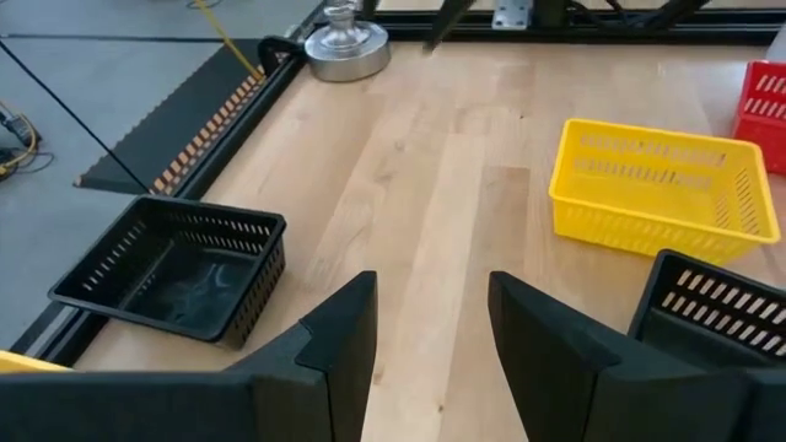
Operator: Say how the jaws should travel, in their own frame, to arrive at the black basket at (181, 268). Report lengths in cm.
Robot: The TCP reaches the black basket at (181, 268) after a tool-frame translation of 21.2 cm to the left, 10.9 cm down and 23.6 cm forward.
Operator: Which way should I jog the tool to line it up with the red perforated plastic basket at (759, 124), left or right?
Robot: The answer is right.
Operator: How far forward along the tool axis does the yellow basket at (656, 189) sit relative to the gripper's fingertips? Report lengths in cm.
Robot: 26.7 cm in the pointing direction.
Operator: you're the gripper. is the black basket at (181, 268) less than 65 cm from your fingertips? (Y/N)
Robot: Y
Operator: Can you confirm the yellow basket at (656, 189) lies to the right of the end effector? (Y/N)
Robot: Y
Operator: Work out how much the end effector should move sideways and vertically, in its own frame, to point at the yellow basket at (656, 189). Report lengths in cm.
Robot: Move 23.5 cm to the right and 4.1 cm down.
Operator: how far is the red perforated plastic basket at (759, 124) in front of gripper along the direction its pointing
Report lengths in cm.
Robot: Roughly 26.0 cm ahead of the tips.
